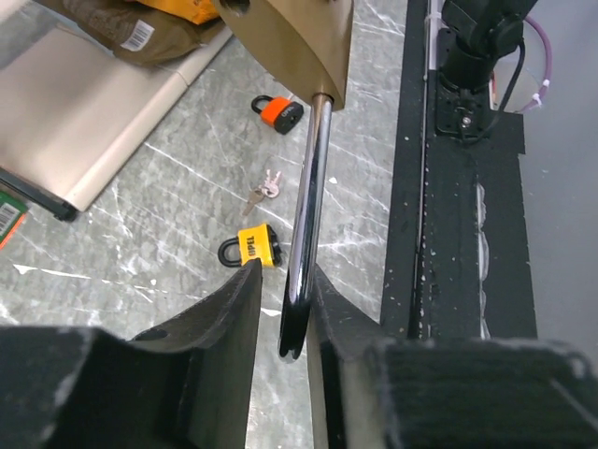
Query: Still short of the key at (256, 195) after the jaws advance 0.3 m straight ahead?
Result: no
Query: Looking at the image, is the padlock at (281, 112) situated on the gripper's left or right?
Result: left
Query: What lateral offset separates the key at (256, 195) from the gripper's fingertips? [m] A rough figure will do. Count left as positive.
Result: 0.05
Query: How far does the hand need to go straight ahead to be even with the padlock at (281, 112)? [m] A rough figure will do.
Result: 0.34
